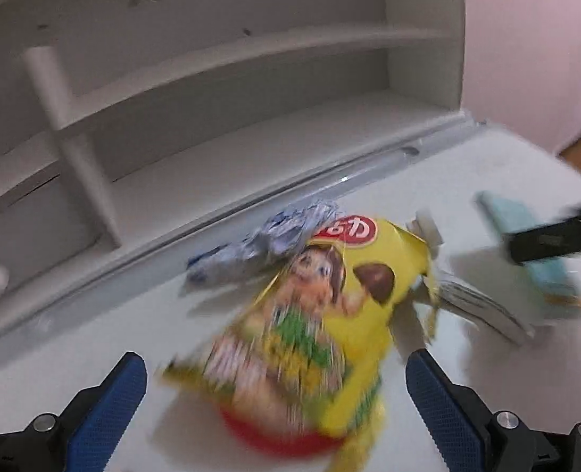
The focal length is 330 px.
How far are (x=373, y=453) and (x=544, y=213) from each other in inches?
10.87

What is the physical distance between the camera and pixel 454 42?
35.4 cm

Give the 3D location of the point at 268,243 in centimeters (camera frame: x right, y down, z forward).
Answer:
(-1.3, 0.5, 20.1)

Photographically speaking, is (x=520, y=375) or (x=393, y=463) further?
(x=520, y=375)

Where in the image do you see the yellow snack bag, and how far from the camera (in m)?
(325, 333), 0.146 m

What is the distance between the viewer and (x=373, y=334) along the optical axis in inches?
6.01

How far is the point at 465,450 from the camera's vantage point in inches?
2.40

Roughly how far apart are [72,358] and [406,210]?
0.970ft

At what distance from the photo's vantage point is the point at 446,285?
194 millimetres

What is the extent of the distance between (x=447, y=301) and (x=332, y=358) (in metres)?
0.10

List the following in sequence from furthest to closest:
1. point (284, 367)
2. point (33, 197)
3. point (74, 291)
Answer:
1. point (74, 291)
2. point (33, 197)
3. point (284, 367)

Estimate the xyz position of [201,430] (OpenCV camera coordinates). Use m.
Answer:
(-0.049, 0.107, 0.153)

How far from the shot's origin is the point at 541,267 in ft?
0.53

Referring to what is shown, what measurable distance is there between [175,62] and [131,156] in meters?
0.14

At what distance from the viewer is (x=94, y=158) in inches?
12.70

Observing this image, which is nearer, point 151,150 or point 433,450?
point 433,450

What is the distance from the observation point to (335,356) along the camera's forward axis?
0.14 m

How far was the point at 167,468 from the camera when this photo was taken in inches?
5.35
